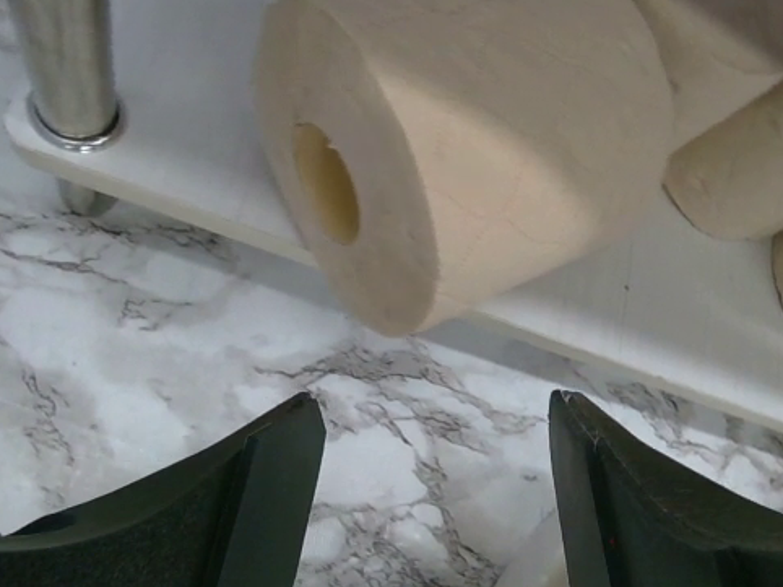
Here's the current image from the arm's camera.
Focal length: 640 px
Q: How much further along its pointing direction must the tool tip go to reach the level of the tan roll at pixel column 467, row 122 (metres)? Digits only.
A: 0.070
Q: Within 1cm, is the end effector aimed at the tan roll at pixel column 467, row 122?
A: Nope
